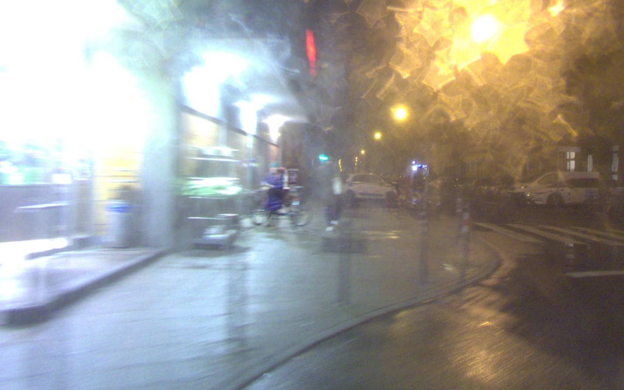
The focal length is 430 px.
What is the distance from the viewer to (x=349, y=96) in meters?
31.9

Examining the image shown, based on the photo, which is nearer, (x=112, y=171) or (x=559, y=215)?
(x=112, y=171)

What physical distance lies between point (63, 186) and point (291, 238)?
4.29 meters

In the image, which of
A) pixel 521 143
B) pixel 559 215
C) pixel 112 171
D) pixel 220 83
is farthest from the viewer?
pixel 521 143

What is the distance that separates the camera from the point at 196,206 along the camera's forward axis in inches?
323

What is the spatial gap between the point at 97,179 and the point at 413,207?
15.1 metres

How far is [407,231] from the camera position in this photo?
35.5 feet

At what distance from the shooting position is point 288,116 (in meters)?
17.4

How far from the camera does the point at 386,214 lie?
15181 mm

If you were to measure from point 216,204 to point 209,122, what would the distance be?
1.85 m

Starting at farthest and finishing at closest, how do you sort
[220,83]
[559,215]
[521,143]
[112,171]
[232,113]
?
[521,143] > [559,215] > [232,113] > [220,83] > [112,171]

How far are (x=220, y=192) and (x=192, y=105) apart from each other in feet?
5.51

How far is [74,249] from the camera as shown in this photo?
6.31 metres

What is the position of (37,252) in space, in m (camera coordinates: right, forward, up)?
(-3.61, 5.79, -0.72)

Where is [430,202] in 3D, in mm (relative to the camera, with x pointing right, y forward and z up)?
(4972, 18228, -298)

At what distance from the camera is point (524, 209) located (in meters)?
20.9

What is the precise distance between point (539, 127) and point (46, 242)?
1552 inches

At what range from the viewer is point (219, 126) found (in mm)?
9775

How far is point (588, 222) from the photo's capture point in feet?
49.6

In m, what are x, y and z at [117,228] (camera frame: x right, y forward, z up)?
(-2.91, 6.55, -0.47)

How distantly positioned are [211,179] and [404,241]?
4165mm

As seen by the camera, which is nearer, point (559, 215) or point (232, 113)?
point (232, 113)

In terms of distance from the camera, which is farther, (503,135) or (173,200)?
(503,135)
